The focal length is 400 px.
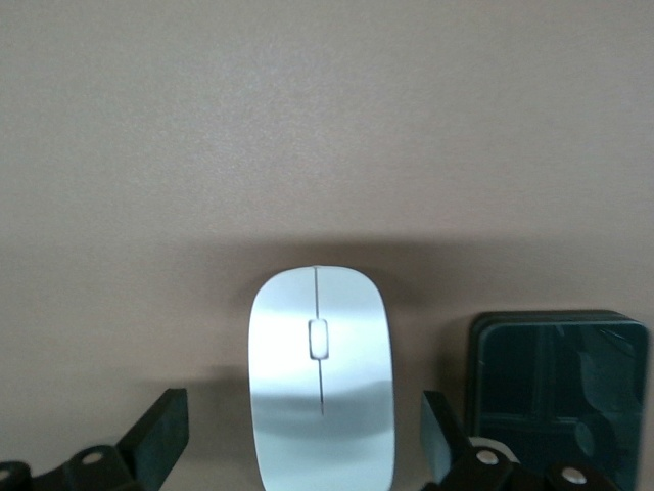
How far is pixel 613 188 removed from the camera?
0.165 m

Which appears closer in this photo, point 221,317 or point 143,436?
point 143,436

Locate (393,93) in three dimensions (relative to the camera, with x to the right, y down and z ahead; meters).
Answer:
(0.026, -0.063, 0.158)

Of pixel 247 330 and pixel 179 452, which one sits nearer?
pixel 179 452

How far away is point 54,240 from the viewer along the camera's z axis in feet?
0.545

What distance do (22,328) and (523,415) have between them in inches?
8.68

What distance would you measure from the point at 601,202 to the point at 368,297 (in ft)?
0.352

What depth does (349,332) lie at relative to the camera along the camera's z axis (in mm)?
155

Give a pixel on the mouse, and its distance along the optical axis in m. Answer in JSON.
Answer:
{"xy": [321, 378], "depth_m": 0.153}

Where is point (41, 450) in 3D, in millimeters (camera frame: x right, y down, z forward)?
(-132, 92, 180)

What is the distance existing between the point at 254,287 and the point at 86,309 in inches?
2.92

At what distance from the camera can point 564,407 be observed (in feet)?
0.549

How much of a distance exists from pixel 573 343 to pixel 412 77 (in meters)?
0.128

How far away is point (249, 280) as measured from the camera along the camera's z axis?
0.556ft

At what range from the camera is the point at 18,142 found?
160mm

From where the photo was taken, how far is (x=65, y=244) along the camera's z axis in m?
0.166

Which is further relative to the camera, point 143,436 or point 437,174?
point 437,174

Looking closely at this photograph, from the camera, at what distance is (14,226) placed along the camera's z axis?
0.165 meters
